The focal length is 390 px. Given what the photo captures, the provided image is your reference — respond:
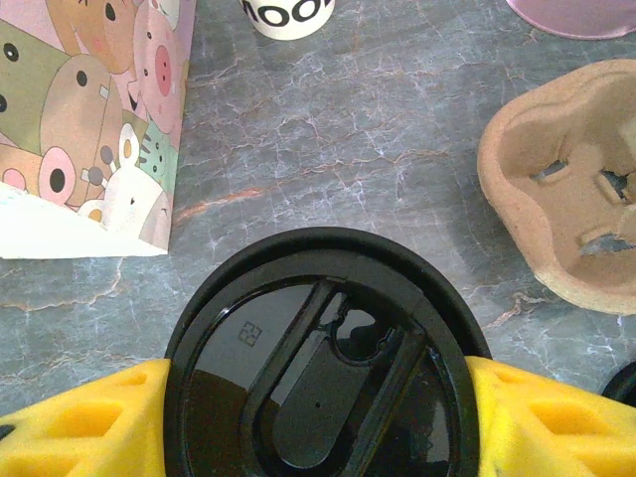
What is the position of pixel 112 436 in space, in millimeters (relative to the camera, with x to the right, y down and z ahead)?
(-34, 33, 63)

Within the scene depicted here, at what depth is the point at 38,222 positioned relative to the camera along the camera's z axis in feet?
0.512

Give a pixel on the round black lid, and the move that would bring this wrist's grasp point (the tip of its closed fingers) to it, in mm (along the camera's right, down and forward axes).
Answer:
[318, 338], offset (-1, -12, -7)

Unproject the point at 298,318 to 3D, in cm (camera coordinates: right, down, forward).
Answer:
(-0.5, 1.8, 8.6)

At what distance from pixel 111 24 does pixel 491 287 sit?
0.222 meters

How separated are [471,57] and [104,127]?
0.208 m

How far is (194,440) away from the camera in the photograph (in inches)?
3.30

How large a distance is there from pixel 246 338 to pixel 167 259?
0.161m

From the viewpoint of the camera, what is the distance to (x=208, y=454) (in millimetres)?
84

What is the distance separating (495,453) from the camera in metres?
0.078

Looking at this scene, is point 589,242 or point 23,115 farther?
point 589,242

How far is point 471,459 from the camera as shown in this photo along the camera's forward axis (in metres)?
0.080

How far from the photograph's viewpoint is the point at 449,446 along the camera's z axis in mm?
82

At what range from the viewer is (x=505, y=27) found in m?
0.239

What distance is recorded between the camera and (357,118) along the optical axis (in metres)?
0.236

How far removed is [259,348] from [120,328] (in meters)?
0.172

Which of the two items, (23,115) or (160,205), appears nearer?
(23,115)

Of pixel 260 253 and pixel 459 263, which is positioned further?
pixel 459 263
